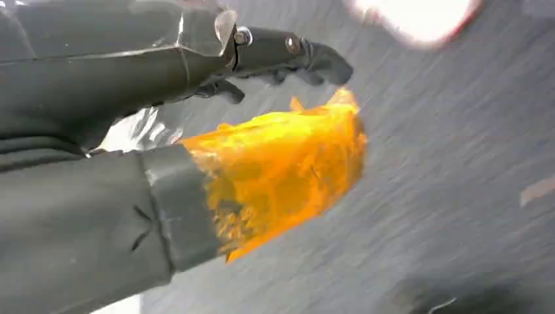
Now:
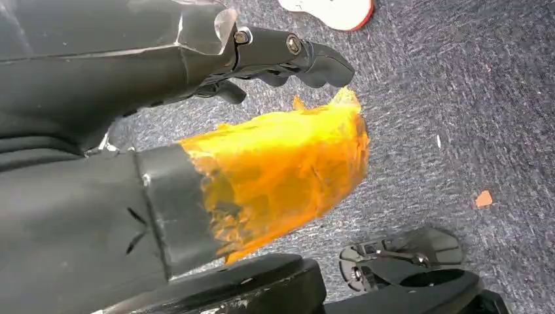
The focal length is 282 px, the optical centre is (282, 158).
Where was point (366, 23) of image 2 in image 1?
[456, 37]
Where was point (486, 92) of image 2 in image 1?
out of view
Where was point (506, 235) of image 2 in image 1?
out of view
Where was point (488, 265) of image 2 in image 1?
out of view
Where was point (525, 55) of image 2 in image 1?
out of view
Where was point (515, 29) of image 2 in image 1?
out of view
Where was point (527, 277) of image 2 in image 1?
out of view
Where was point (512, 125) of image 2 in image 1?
out of view
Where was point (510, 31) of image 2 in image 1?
out of view
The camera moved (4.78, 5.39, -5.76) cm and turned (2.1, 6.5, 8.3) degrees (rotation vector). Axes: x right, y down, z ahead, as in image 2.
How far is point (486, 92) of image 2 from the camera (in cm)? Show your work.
Match in image 1: out of view, so can't triangulate
Estimated depth ≈ 51.0 cm
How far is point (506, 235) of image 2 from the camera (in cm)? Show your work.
Match in image 1: out of view, so can't triangulate
Estimated depth ≈ 47.6 cm
